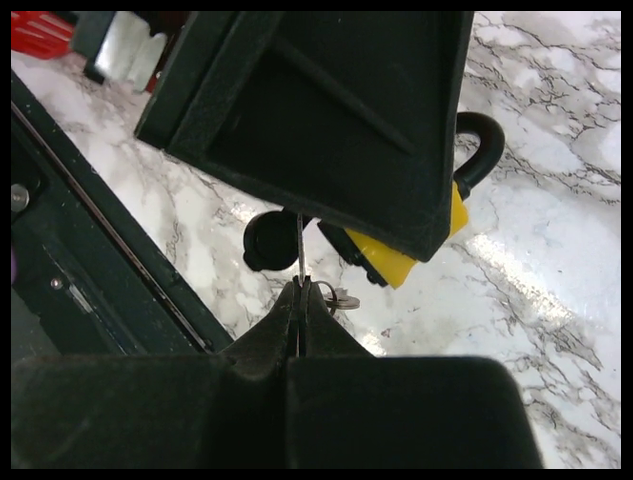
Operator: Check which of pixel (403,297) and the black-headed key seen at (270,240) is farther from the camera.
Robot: Pixel (403,297)
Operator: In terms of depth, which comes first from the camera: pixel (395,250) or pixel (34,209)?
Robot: Pixel (395,250)
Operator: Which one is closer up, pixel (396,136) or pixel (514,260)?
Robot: Pixel (396,136)
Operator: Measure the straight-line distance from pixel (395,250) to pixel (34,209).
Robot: 0.432 m
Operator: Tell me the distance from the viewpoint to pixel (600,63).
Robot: 0.266 m
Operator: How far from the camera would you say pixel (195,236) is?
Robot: 0.348 m
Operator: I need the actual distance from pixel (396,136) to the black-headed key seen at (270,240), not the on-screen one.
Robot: 0.067 m
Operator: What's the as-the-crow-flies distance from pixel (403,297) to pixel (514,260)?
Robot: 0.088 m
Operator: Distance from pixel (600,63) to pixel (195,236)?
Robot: 0.350 m
